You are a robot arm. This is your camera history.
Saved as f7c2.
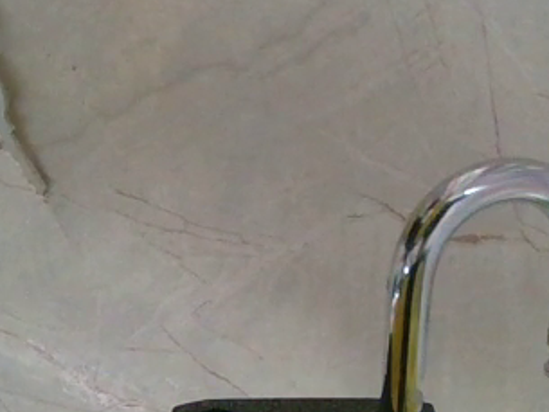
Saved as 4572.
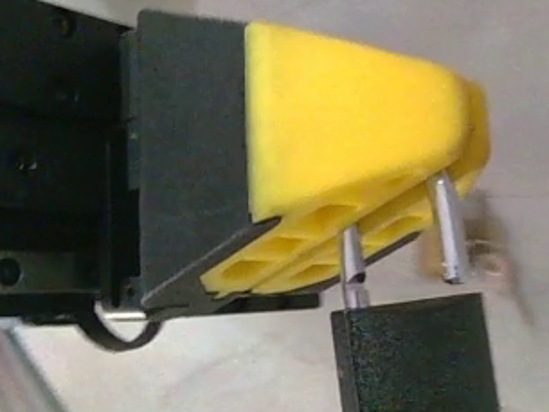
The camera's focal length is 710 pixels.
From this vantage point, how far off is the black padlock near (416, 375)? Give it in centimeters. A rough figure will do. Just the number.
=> 13
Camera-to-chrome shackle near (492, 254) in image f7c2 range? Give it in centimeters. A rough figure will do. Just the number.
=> 14
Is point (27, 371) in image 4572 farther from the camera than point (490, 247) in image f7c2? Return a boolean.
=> true
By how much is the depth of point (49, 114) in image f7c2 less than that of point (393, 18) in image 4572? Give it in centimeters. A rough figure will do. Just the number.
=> 23
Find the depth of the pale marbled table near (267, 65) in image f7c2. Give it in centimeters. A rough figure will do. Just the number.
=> 15
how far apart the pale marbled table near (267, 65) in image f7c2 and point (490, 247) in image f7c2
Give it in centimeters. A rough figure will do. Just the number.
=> 6
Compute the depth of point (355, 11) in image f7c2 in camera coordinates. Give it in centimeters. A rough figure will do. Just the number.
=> 14
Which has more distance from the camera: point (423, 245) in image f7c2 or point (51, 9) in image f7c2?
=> point (51, 9) in image f7c2
